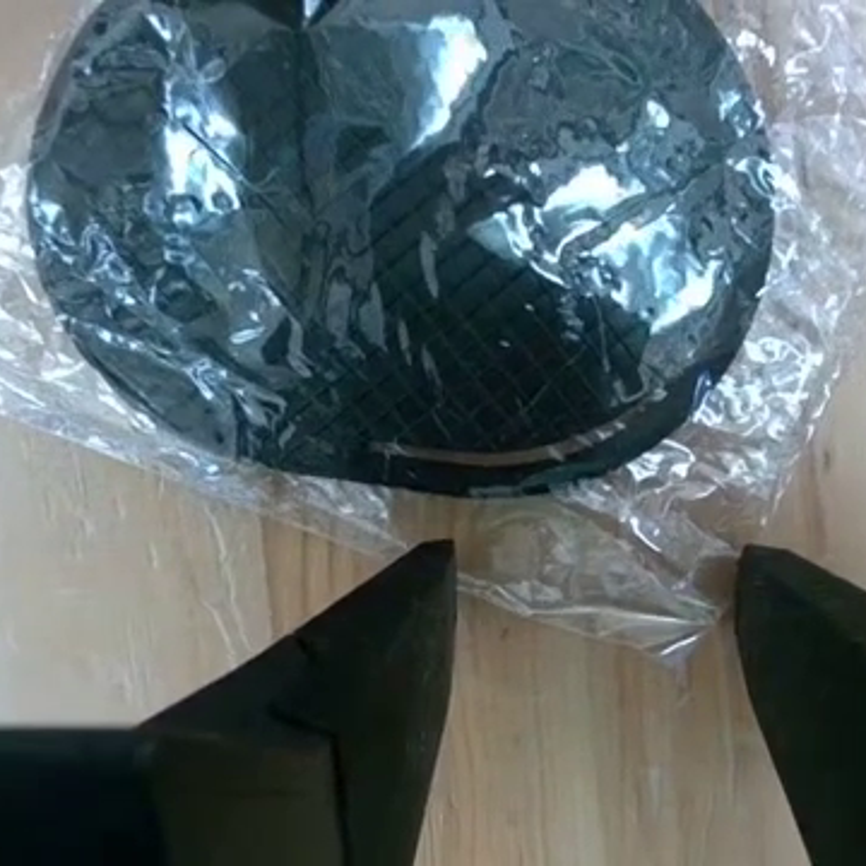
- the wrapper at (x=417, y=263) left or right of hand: Left
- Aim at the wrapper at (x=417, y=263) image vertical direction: Up
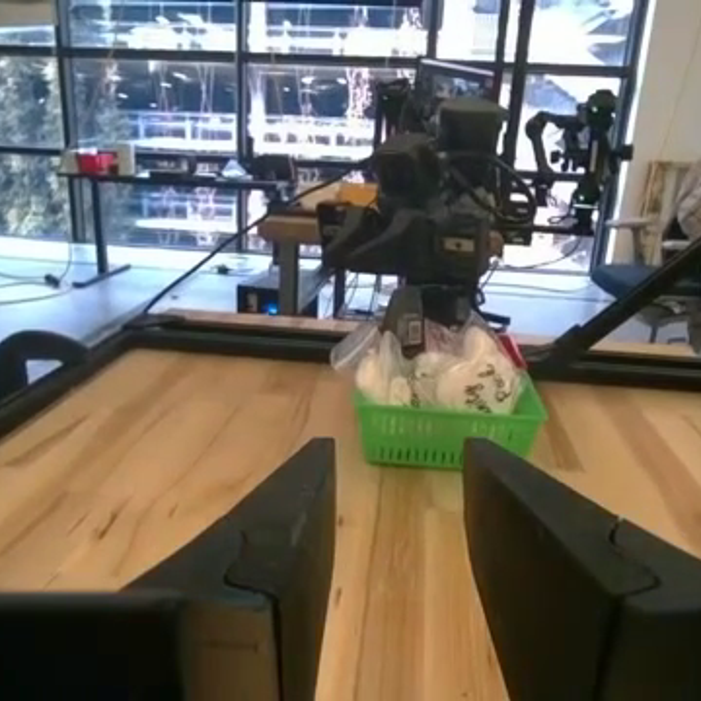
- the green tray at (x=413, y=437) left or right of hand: Right
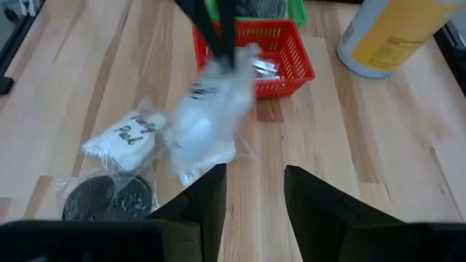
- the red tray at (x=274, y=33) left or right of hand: Right
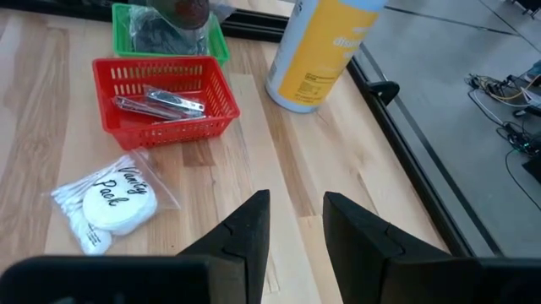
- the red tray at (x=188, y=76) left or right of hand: Left
